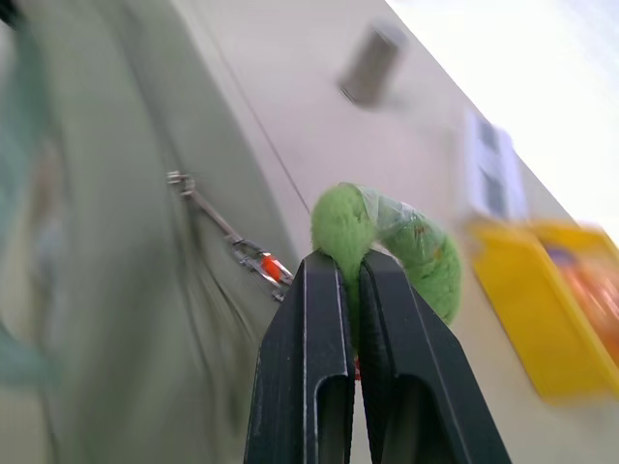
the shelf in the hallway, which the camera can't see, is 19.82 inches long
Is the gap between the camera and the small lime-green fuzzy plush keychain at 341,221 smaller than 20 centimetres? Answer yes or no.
Yes
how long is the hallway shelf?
19.82 inches
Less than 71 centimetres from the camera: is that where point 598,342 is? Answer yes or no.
Yes
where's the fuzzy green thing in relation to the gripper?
held between its dark jaws
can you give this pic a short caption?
gripper holding a fuzzy green item
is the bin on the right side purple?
no, it's yellow
